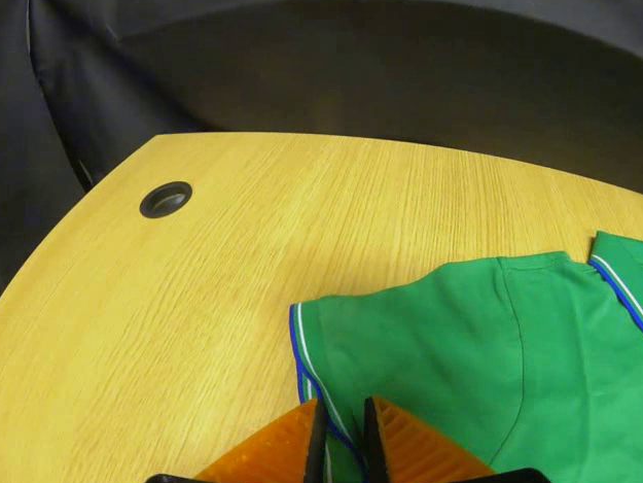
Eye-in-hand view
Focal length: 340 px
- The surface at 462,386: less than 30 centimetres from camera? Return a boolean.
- true
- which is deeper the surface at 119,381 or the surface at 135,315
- the surface at 135,315
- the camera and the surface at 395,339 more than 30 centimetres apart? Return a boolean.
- false
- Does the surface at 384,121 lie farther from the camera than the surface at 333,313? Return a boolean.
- true
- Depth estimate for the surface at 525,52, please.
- 18.9 centimetres
